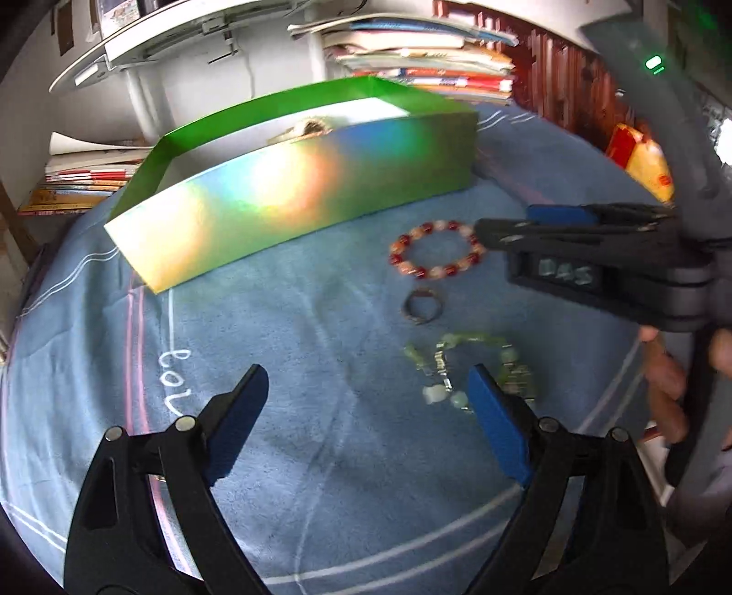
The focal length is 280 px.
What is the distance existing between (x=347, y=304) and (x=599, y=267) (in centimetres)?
12.8

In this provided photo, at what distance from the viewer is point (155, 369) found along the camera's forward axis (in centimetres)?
13.7

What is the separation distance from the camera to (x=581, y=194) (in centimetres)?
22.4

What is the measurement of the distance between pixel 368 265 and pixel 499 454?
0.439 feet

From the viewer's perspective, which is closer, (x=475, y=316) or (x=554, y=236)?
(x=554, y=236)

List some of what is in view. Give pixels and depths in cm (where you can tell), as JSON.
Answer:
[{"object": "green bead bracelet", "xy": [509, 354]}, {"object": "shiny green open box", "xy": [293, 202], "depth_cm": 17.2}, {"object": "dark ring", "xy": [423, 308]}]

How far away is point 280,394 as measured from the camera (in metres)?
0.13

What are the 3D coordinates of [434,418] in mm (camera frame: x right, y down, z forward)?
(32, 59, 117)

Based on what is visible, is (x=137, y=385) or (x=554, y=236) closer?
(x=554, y=236)

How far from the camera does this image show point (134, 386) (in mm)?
129

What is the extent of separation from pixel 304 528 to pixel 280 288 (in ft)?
0.45

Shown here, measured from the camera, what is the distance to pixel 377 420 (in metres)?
0.12

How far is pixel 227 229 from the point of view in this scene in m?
0.17

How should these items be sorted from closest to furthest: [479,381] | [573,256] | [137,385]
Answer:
1. [573,256]
2. [479,381]
3. [137,385]

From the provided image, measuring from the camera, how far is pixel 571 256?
74 mm

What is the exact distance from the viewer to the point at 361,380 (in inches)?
5.20

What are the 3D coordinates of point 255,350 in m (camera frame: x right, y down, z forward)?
(-0.061, 0.033, 0.145)

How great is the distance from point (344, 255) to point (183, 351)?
123 mm
